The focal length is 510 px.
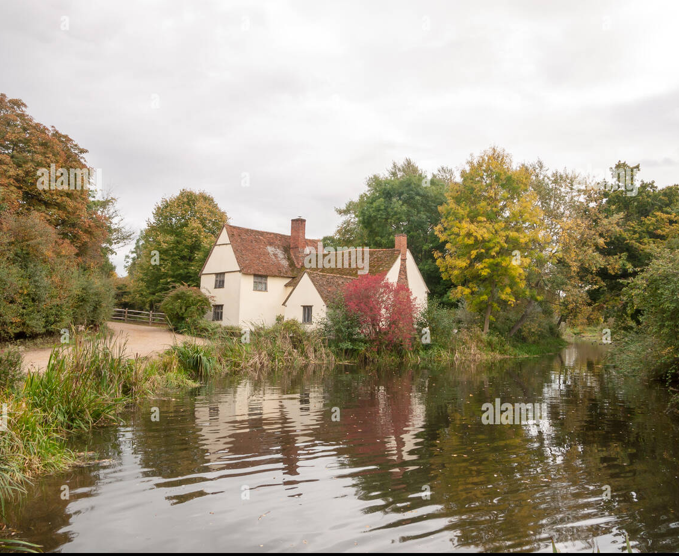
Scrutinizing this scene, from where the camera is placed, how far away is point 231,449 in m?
8.44

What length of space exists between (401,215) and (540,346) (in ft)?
47.5

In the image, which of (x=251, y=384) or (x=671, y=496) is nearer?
(x=671, y=496)

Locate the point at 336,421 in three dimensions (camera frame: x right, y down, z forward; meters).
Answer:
(-0.07, 3.14, 11.10)

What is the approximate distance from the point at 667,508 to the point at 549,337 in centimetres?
3666

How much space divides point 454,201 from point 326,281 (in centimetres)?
1015

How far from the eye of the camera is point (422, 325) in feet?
94.9

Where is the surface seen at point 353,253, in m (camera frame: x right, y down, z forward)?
(0.97, -1.78, 36.70)

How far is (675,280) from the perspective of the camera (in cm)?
1088

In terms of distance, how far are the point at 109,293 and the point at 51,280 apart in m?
4.68

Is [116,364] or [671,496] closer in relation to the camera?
[671,496]

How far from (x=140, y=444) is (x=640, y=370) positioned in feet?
46.3

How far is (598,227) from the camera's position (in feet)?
105

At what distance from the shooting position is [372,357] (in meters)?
26.1

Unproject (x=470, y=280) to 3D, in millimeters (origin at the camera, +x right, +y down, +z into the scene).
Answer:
(8609, 147, 33648)

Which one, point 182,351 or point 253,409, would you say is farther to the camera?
point 182,351

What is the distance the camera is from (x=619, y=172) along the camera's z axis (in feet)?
121

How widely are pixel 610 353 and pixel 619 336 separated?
4.14 feet

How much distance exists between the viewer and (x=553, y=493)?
21.1 ft

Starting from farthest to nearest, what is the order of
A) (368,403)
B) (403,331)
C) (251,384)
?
1. (403,331)
2. (251,384)
3. (368,403)

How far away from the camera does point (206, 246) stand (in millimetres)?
42269

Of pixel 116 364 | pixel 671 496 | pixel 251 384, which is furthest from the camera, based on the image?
pixel 251 384

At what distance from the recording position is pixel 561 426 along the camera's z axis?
10842 mm
